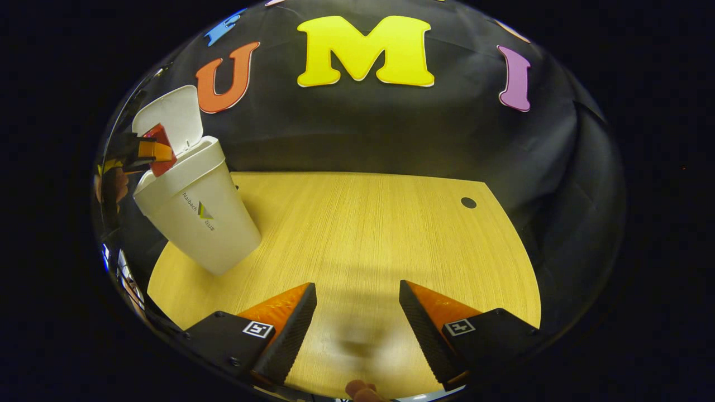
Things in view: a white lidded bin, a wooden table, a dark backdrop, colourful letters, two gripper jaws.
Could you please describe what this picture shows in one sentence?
A fisheye view from a gripper shows a light wooden table with a white lidded bin on its left side, a red object held at the bin's opening, and colourful letters on a dark backdrop behind.

What's the camera's distance to the wooden table seen at 363,223 in mm? Answer in JSON.
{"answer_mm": 433}

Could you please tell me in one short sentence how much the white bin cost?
I'm afraid the photo can't tell me its price.

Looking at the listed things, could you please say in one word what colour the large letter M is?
Yellow

